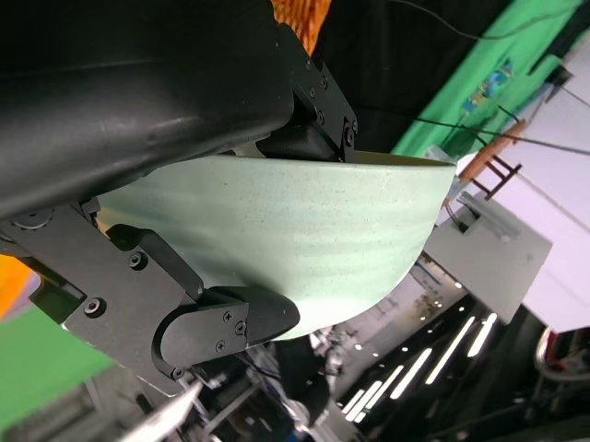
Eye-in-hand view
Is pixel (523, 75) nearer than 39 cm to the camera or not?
no
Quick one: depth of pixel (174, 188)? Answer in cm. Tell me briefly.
The scene depth at pixel (174, 188) is 10.0 cm.
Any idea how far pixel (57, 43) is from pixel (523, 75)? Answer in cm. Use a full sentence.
The segment joining pixel (57, 43) and pixel (523, 75) has a length of 106.8 cm.
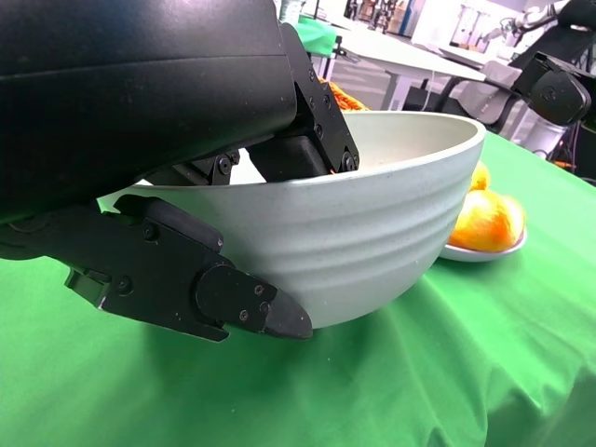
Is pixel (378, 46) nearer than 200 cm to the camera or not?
yes
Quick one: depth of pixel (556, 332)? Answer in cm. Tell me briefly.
The scene depth at pixel (556, 332) is 28.8 cm.
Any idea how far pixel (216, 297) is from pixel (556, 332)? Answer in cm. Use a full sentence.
The segment joining pixel (216, 297) and pixel (556, 332) has a length of 29.9 cm.
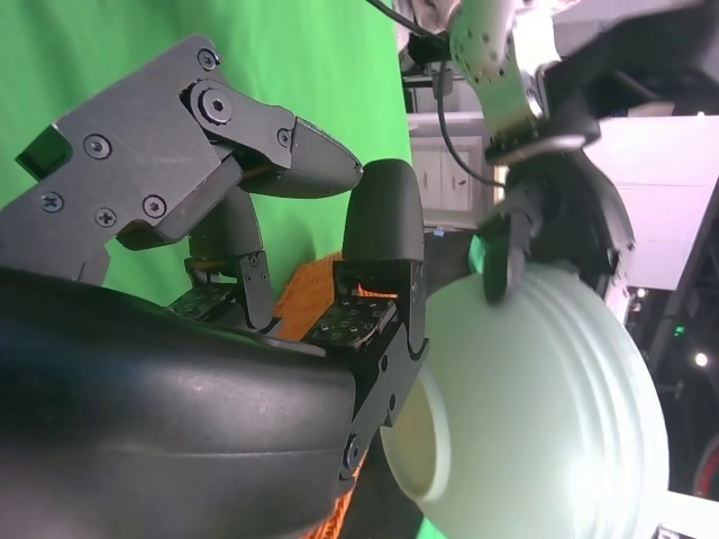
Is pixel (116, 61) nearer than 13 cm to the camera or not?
no
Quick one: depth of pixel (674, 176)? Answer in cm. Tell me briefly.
The scene depth at pixel (674, 176) is 215.9 cm.
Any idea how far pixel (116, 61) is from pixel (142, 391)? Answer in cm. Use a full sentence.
The segment joining pixel (116, 61) and pixel (142, 391) has a length of 25.0 cm.
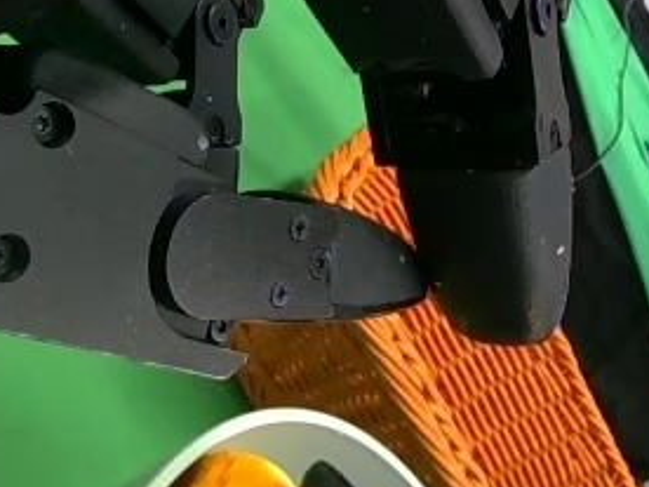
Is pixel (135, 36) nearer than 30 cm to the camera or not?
yes
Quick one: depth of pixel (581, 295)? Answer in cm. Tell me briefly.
The scene depth at pixel (581, 295) is 99.6 cm.
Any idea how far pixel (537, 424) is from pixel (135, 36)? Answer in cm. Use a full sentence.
The segment joining pixel (537, 424) and pixel (135, 36) has a length of 43.0 cm.
